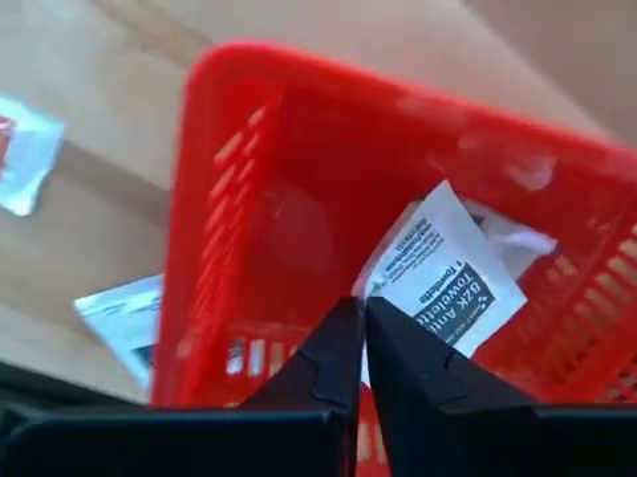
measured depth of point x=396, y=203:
129 mm.
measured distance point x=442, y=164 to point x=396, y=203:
17 mm.
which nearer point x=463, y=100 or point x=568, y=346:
Point x=463, y=100.
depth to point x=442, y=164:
124 mm.
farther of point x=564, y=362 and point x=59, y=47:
Point x=564, y=362.
